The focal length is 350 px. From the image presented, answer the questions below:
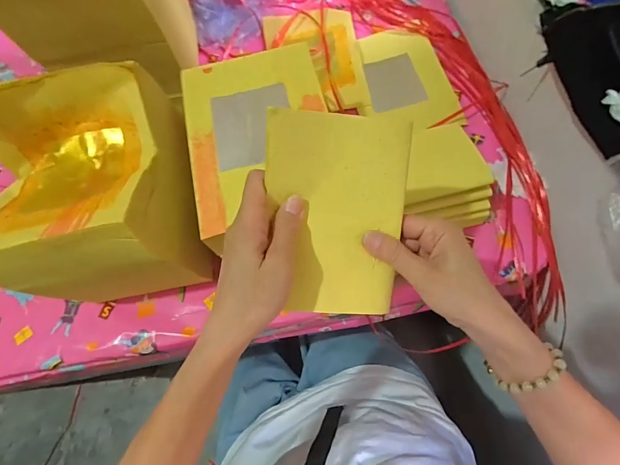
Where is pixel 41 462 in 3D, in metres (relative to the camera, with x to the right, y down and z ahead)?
(-0.783, 0.677, 1.096)

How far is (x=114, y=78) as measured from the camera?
1.255 feet

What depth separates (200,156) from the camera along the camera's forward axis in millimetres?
387

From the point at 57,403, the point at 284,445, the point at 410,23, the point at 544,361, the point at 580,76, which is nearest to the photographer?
the point at 544,361

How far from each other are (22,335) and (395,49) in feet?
2.272

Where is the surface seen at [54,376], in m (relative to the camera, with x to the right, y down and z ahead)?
(-0.333, 0.189, 0.489)

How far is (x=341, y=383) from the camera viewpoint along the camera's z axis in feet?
1.872

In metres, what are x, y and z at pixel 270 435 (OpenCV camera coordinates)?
(-0.057, 0.303, 0.533)

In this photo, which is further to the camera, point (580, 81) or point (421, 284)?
point (580, 81)

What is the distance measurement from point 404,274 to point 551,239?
325 mm

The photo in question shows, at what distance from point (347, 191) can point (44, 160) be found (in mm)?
348

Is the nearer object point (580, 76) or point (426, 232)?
point (426, 232)

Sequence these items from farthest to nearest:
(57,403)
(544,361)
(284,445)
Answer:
(57,403) > (284,445) > (544,361)

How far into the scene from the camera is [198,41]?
2.092 feet

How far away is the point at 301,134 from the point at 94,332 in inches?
15.72

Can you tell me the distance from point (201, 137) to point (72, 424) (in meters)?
1.185

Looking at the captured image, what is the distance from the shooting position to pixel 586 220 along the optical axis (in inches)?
15.79

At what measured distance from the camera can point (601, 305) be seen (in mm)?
408

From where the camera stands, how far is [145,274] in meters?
0.495

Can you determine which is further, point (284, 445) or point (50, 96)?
point (284, 445)

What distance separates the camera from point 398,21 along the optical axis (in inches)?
24.61

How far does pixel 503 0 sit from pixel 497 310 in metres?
0.500

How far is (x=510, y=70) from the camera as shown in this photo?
51.5 centimetres
